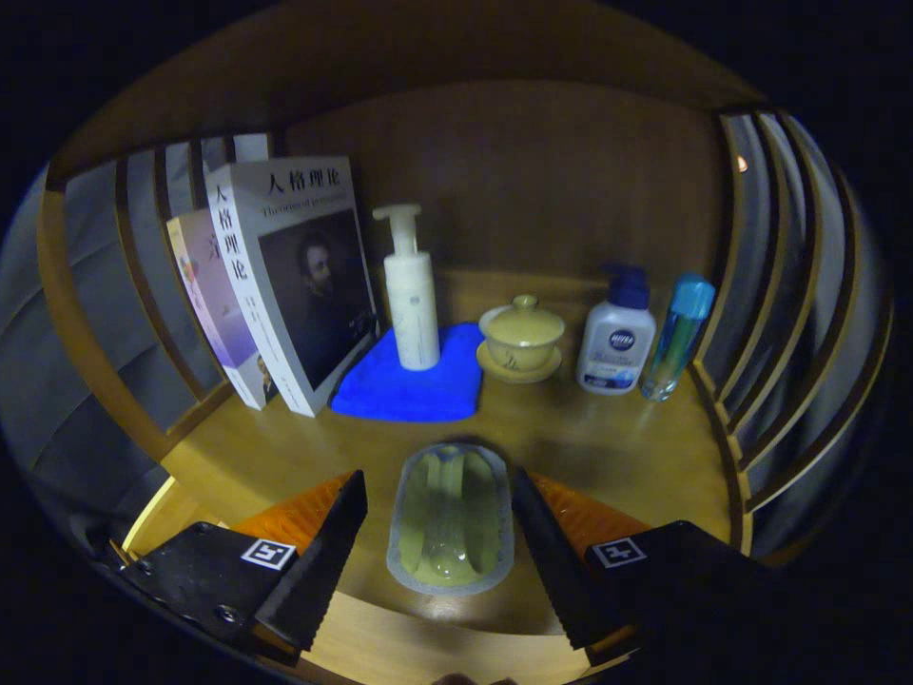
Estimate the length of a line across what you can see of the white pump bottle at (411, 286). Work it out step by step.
Physical size: about 4.3 cm
Opposite edges: (386, 291), (433, 283)
Apparent size = sqrt((433 - 386)^2 + (291 - 283)^2) = 48 px
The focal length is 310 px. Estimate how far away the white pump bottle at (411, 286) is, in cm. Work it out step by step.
Distance = focal length * physical size / apparent size = 310 * 4.3 / 48 = 27.8 cm
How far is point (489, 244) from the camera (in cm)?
31.7
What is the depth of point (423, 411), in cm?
26.7
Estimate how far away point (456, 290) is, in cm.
36.5
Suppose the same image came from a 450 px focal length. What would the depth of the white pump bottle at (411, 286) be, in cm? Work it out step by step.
Distance = focal length * physical size / apparent size = 450 * 4.3 / 48 = 40.3 cm
